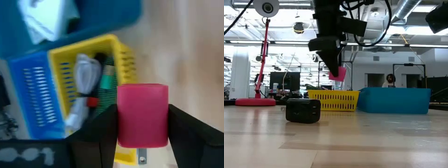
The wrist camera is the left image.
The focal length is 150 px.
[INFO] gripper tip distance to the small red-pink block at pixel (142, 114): 0.019 m.
